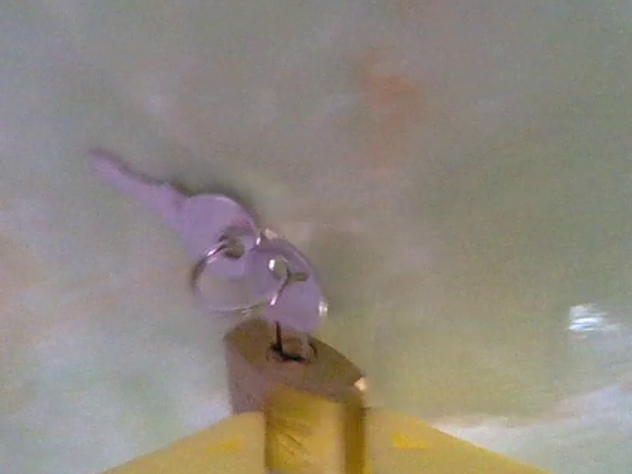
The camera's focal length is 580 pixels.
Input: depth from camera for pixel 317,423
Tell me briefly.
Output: The distance between the lens and pixel 317,423 is 90mm.
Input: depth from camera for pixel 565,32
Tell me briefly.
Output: The distance between the lens and pixel 565,32 is 68mm.
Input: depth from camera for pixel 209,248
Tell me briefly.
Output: The distance between the lens and pixel 209,248 is 96mm.
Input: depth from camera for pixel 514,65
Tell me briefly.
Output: The distance between the lens and pixel 514,65 is 71mm.
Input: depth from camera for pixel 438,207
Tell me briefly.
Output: The distance between the lens and pixel 438,207 is 82mm.
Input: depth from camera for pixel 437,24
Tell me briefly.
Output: The distance between the lens and pixel 437,24 is 72mm.
